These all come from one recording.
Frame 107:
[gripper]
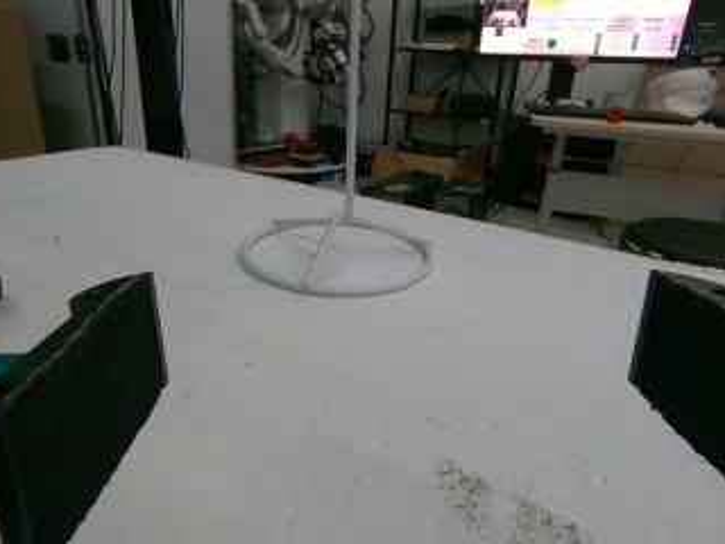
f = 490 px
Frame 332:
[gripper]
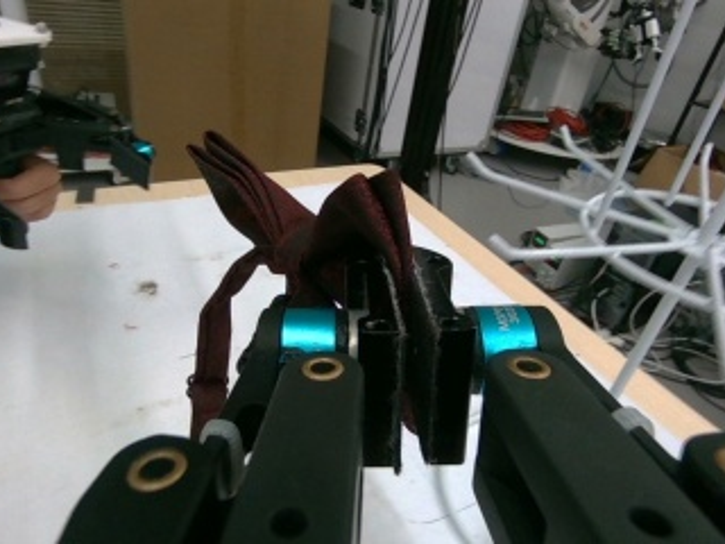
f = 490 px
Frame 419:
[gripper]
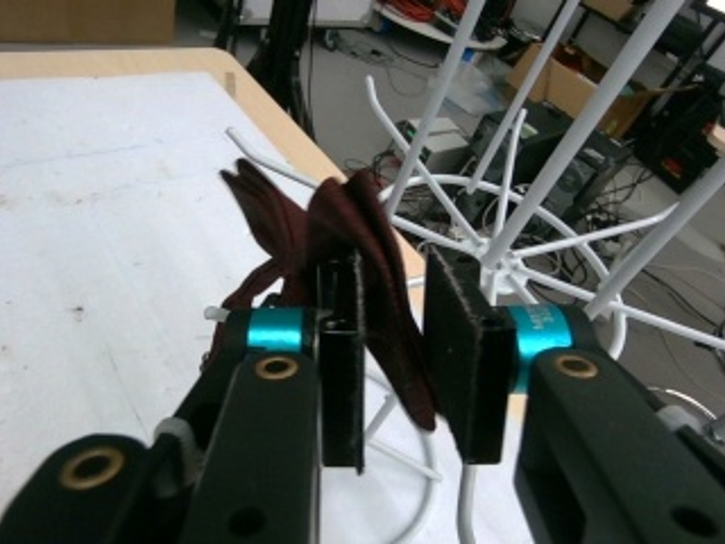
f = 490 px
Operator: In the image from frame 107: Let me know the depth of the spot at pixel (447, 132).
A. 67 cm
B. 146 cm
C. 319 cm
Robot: C
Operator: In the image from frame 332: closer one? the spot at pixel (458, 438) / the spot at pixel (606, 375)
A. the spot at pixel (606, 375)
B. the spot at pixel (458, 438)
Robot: B
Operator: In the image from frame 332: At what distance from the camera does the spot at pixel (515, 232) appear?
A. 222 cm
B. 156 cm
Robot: A
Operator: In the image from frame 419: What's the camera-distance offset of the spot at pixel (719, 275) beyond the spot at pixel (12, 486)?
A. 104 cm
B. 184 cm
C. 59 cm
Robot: B
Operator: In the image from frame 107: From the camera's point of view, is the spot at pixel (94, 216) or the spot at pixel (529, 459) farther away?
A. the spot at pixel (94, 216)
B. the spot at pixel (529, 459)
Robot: A
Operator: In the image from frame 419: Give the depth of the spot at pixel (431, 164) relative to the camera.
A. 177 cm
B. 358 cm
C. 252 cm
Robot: A
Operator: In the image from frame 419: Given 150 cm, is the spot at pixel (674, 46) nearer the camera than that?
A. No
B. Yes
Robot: A
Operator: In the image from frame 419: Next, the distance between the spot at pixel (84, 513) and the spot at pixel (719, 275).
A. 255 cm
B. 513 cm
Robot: A
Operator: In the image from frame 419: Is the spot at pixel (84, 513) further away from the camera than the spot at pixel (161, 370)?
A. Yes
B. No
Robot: B
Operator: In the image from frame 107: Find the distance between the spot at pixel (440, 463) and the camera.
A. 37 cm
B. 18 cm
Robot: B
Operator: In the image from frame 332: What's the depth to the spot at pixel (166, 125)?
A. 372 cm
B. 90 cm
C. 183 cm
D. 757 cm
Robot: C
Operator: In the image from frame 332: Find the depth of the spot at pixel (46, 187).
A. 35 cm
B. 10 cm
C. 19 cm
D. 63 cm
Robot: A
